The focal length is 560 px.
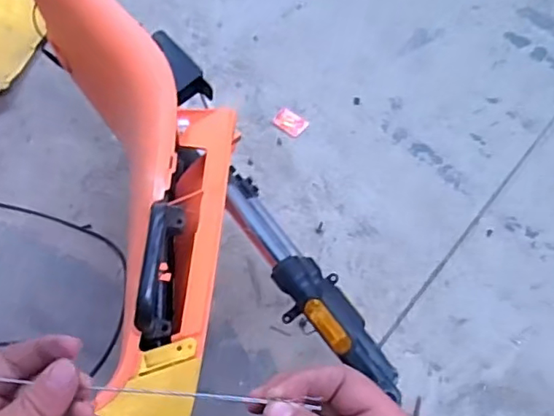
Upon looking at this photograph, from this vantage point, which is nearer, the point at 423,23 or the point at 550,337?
the point at 550,337

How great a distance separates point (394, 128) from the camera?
4.038 feet

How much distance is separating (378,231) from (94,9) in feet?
2.044

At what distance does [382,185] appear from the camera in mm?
1142

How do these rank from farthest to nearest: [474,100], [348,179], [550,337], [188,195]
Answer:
[474,100], [348,179], [550,337], [188,195]

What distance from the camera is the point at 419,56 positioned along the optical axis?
1.357 meters

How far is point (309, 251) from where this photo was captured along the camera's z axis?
103.9 centimetres

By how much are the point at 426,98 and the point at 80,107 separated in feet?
2.453

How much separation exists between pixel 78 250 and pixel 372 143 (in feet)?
2.058

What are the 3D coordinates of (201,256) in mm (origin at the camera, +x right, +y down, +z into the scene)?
(-88, 56, 641)

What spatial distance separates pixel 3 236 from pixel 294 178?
56.6 cm

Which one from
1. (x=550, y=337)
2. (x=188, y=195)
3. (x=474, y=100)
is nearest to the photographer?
(x=188, y=195)

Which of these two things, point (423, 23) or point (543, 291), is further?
point (423, 23)

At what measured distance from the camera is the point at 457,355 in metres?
0.965

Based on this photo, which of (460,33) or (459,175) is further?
(460,33)

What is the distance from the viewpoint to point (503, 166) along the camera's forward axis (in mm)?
1207

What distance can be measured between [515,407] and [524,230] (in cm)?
35.1

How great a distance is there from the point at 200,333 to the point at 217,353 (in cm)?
31.0

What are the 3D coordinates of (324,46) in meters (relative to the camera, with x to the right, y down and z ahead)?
(0.105, -0.370, 1.360)

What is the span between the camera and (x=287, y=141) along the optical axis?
119.6cm

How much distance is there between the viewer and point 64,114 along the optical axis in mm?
1182

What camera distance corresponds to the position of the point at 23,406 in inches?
11.25

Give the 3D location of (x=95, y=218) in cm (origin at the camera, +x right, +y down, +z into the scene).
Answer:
(-34.6, 2.1, 105.1)
